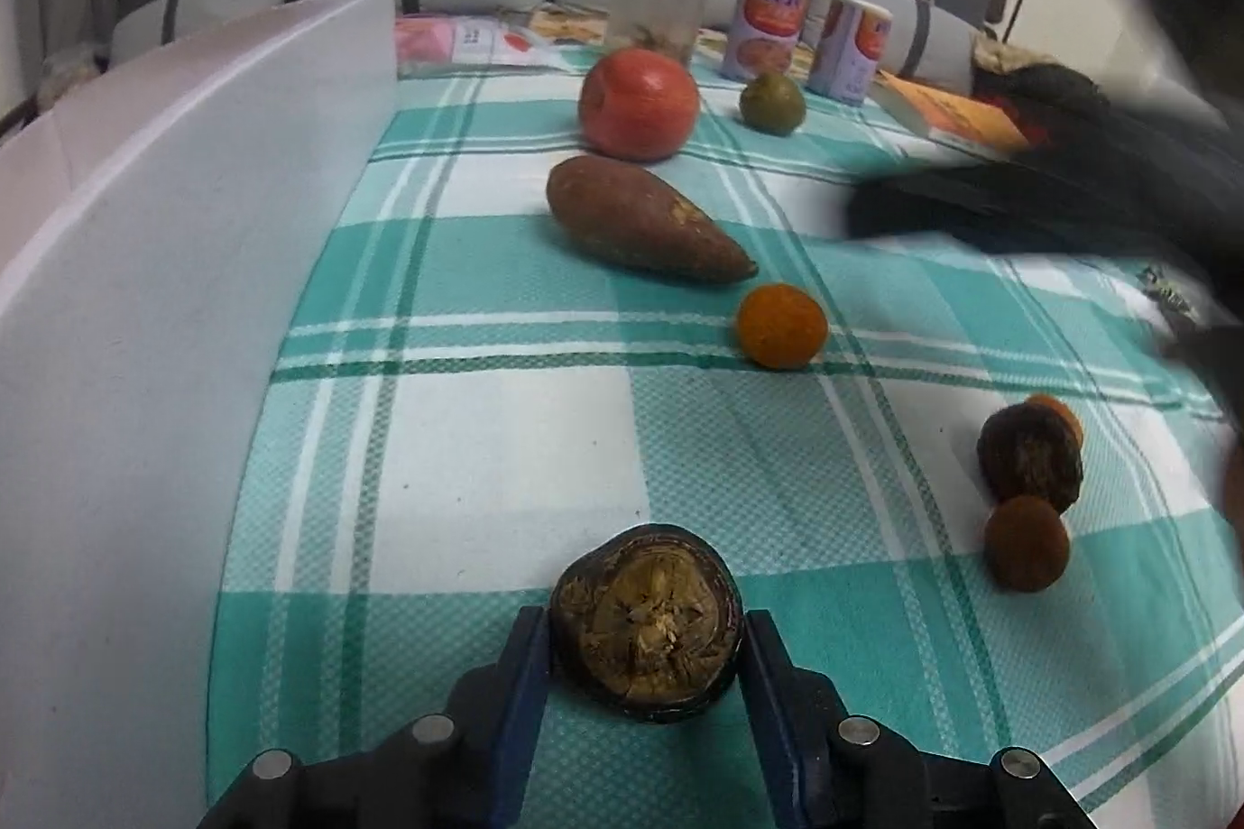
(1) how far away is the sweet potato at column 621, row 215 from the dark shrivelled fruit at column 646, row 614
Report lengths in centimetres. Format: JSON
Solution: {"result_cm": 15.4}
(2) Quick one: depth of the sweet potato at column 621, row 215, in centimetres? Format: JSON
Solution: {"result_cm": 19.3}
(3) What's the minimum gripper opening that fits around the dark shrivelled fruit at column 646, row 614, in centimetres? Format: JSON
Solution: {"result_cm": 4.0}
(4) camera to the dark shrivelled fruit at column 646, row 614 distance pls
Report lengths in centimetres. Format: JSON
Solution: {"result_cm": 10.4}
